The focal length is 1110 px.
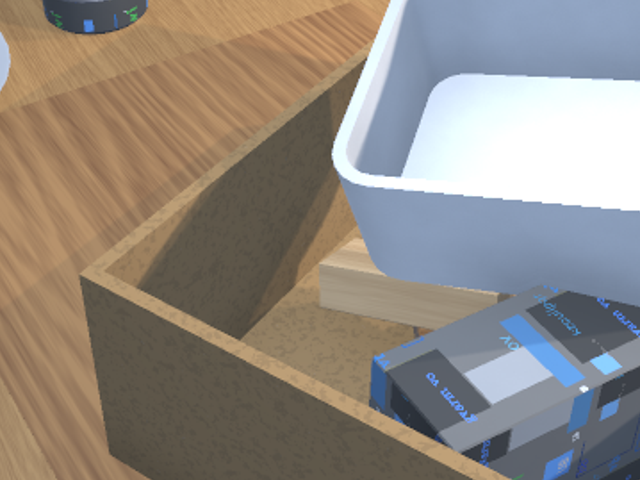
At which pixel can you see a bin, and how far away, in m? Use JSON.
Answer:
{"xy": [564, 122], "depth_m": 0.573}

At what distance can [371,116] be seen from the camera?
20.94 inches

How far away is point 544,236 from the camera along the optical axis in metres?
0.477

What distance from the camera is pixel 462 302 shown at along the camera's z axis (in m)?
0.555

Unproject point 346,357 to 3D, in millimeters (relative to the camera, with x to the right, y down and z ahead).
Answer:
(14, 63, 598)

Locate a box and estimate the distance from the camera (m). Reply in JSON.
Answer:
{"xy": [576, 386], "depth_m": 0.462}

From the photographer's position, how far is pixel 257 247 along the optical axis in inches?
23.05

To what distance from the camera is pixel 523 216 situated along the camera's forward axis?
1.544ft

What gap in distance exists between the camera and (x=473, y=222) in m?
0.485

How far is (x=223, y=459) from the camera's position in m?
0.487

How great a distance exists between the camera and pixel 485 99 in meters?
0.597
